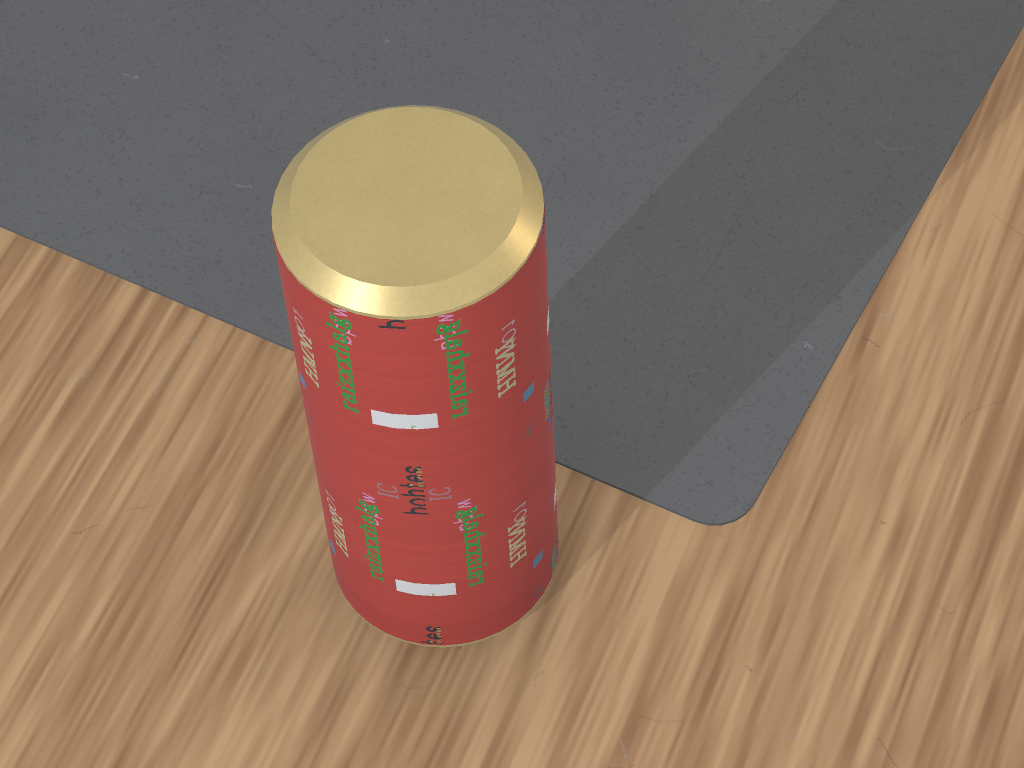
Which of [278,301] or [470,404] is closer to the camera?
[470,404]

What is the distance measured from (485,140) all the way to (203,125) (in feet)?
0.654

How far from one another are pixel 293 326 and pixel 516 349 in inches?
1.77

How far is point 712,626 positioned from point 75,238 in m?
0.199

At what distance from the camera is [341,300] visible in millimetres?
473

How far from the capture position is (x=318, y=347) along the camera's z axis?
49.1cm

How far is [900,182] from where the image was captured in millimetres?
652

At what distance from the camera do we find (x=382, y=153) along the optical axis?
1.604ft

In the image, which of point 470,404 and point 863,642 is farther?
point 863,642

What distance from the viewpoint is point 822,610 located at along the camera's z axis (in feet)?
1.903

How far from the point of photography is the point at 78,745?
56.7 centimetres

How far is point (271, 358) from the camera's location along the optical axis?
62.8 cm

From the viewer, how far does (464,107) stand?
26.48 inches

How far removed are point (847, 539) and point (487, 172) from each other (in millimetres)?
156

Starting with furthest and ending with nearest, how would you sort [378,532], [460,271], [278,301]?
[278,301] > [378,532] > [460,271]

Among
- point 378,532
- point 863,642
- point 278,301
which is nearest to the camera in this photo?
point 378,532

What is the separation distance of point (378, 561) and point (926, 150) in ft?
0.665

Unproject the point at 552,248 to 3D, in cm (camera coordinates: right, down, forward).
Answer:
(1.0, -3.5, 64.4)

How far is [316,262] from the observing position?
0.475m

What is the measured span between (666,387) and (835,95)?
106 mm

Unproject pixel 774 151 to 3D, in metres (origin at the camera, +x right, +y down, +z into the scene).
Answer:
(0.069, -0.061, 0.660)

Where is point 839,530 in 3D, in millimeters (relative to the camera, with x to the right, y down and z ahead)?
(77, 35, 592)
